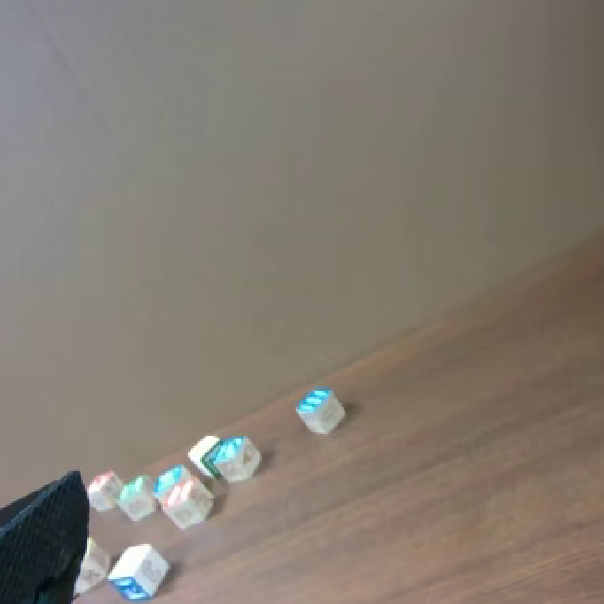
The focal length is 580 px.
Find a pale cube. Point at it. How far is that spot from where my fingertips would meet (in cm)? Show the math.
Where the fingertips would meet: at (363, 510), depth: about 9.5 cm
Pale cube: at (140, 569), depth: about 46.8 cm
Ahead = object depth - fingertip depth = 46.8 - 9.5 = 37.3 cm
Right of the fingertips: about -18.4 cm
Down from the fingertips: about 18.7 cm
Total distance = sqrt(ahead^2 + right^2 + down^2) = sqrt(37.3^2 + (-18.4)^2 + 18.7^2) = 45.6 cm
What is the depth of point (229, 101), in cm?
55.7
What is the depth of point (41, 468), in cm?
72.2
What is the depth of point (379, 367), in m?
0.608
